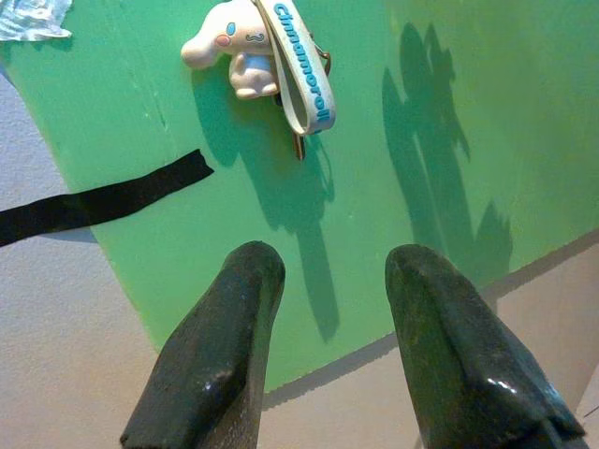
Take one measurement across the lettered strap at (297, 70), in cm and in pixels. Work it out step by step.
Real span ≈ 1.9 cm
Edges: (278, 76), (323, 63)
Apparent span = √((323 − 278)² + (76 − 63)²) = 47 px
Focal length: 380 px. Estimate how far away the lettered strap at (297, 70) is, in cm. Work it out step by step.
Distance from the camera = focal length × real span / apparent span = 380 × 1.9 / 47 = 15.4 cm
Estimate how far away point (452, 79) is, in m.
0.24
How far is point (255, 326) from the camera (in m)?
0.07
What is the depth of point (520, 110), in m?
0.27
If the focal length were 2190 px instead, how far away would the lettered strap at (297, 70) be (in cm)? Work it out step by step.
Distance from the camera = focal length × real span / apparent span = 2190 × 1.9 / 47 = 88.5 cm
